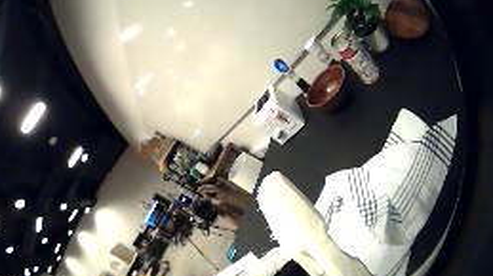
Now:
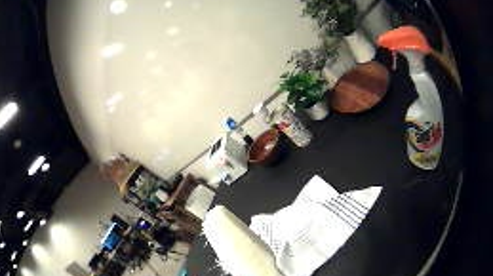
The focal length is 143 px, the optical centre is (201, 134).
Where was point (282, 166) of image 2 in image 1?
[348, 112]
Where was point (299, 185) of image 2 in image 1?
[381, 127]
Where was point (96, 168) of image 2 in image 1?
[134, 150]
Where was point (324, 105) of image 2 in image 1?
[383, 33]
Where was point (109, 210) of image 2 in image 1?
[151, 189]
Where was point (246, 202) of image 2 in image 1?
[310, 162]
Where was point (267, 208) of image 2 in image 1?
[344, 163]
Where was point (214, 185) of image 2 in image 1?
[258, 153]
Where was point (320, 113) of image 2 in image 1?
[381, 41]
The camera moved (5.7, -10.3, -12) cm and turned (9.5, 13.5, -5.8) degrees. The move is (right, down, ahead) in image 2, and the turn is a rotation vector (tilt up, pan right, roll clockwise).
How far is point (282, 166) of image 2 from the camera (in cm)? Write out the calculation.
In image 1: (348, 112)
Lens distortion: too large to triangulate
Depth ≈ 53.3 cm
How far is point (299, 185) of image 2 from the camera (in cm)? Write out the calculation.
In image 1: (381, 127)
Lens distortion: too large to triangulate
Depth ≈ 39.7 cm
